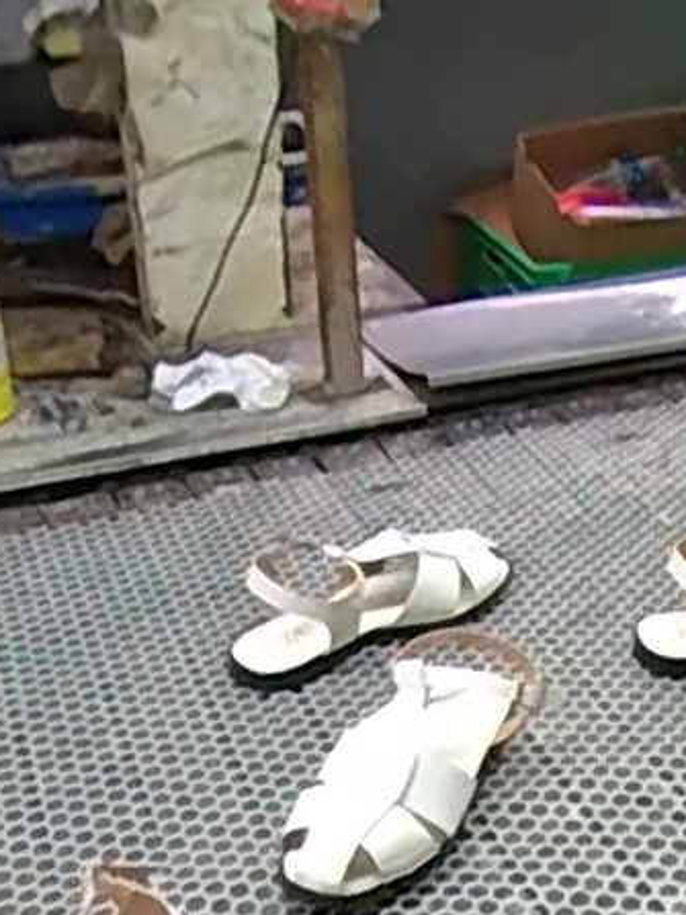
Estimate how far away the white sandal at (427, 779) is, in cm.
87.2
